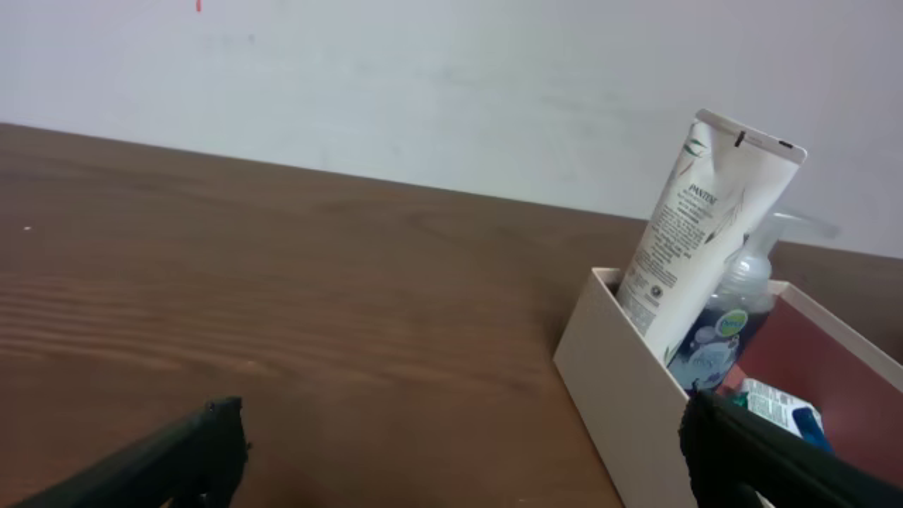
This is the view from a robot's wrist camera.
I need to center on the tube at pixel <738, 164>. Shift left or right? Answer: Right.
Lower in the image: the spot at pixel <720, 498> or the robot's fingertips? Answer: The spot at pixel <720, 498>.
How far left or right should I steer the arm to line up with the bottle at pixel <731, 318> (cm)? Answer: 19.2 centimetres to the right.
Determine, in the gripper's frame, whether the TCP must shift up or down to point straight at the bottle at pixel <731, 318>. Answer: Down.
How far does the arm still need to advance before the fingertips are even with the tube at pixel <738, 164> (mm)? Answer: 170 millimetres.
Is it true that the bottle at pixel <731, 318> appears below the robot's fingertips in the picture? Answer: No.
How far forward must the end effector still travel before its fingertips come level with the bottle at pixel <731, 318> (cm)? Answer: 19.3 centimetres.
